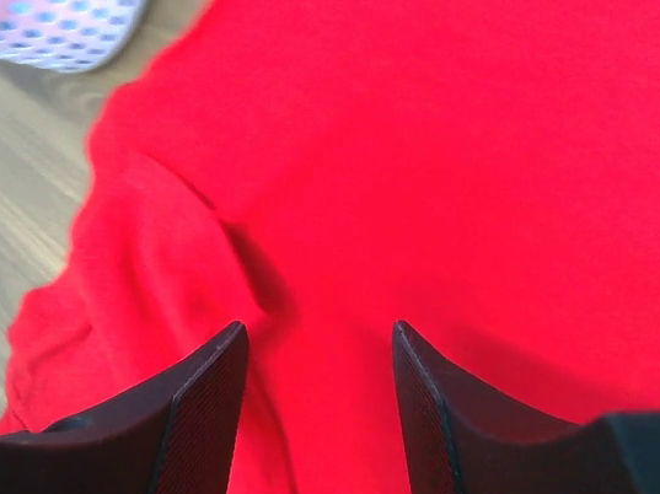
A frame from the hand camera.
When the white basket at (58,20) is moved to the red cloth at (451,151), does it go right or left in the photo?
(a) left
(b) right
(b) right
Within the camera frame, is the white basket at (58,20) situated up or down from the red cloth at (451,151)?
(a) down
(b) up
(b) up
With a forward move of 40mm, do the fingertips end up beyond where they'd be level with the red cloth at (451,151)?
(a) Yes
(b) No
(b) No
